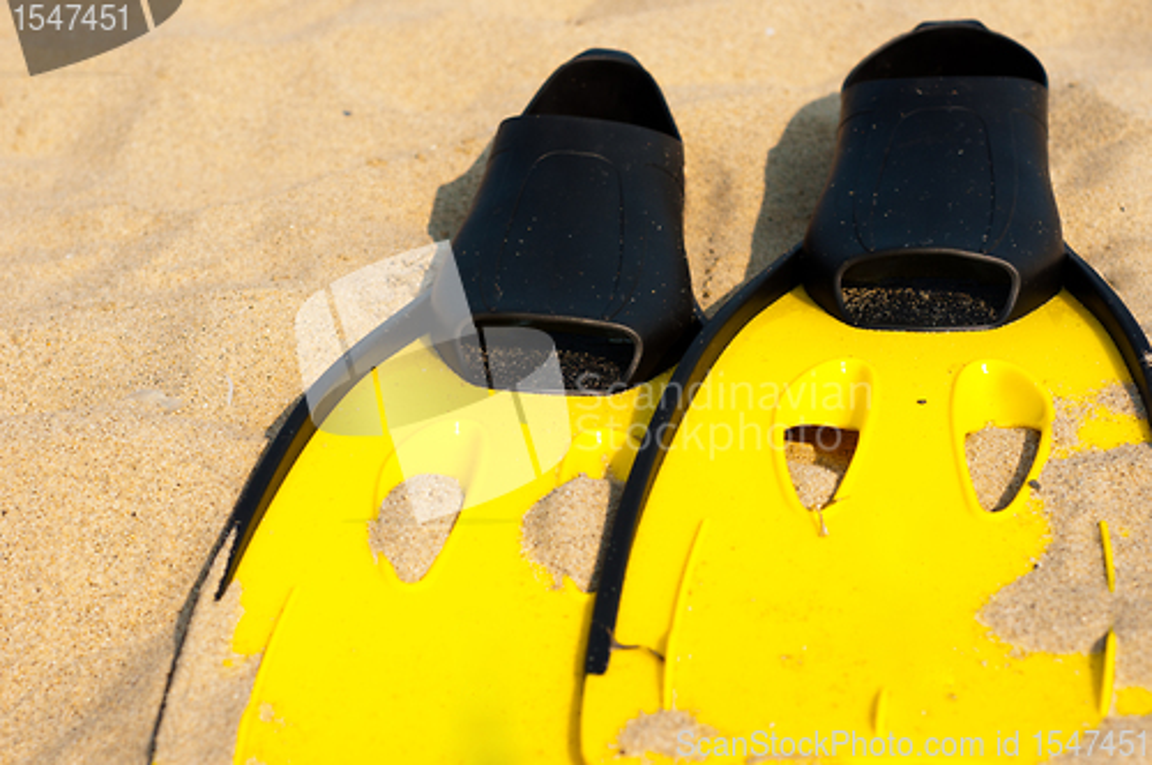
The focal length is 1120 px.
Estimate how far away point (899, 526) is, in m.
0.475
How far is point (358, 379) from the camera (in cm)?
54.3
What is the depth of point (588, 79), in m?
0.629
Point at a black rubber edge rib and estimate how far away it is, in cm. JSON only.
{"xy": [664, 441], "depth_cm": 50.2}
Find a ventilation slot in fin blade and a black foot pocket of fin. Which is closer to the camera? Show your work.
Ventilation slot in fin blade: pixel (415, 524), depth ~ 49.4 cm
Black foot pocket of fin: pixel (938, 187), depth ~ 54.4 cm
Compare the depths: 49.4 < 54.4
Closer: ventilation slot in fin blade
